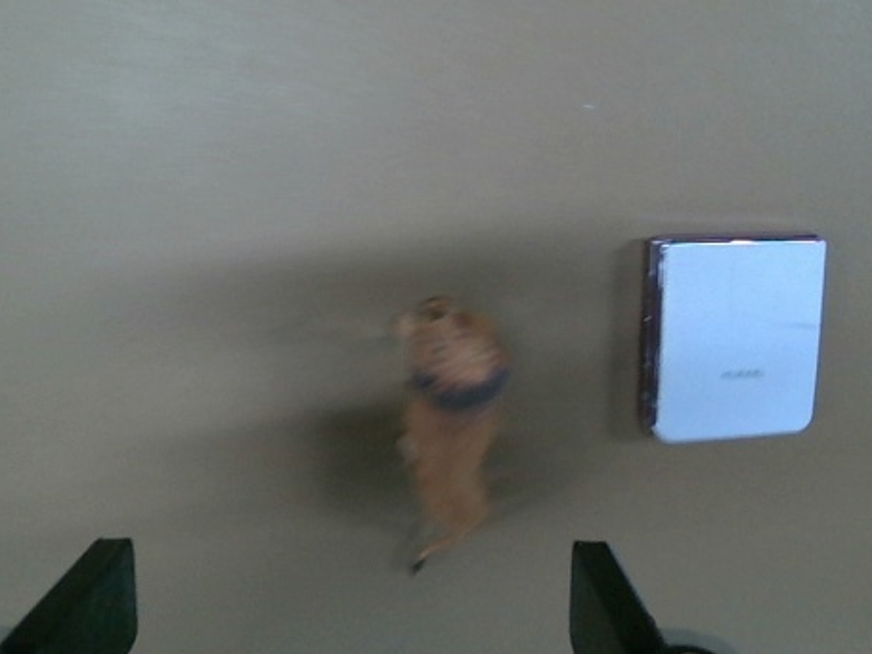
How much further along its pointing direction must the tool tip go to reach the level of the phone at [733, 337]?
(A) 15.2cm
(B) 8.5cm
A
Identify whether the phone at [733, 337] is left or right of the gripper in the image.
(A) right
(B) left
A
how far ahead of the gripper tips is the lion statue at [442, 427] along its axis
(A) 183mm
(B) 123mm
B
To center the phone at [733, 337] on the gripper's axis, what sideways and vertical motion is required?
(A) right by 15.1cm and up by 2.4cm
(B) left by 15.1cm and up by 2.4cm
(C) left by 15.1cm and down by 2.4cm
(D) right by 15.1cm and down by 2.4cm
A
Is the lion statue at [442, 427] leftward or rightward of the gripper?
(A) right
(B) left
A
